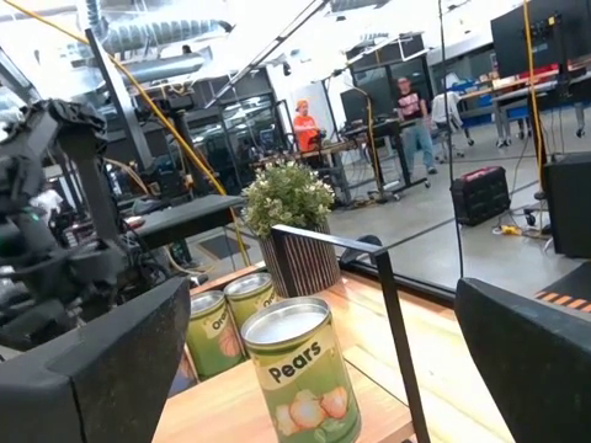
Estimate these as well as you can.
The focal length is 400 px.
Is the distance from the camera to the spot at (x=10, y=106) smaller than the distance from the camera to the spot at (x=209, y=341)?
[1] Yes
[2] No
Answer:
[2] No
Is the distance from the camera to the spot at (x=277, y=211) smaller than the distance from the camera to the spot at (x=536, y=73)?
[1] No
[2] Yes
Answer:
[2] Yes
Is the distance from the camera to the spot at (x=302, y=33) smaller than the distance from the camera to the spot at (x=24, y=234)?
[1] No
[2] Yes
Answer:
[1] No
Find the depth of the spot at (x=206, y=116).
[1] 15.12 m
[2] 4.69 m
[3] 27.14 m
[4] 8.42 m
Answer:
[2] 4.69 m
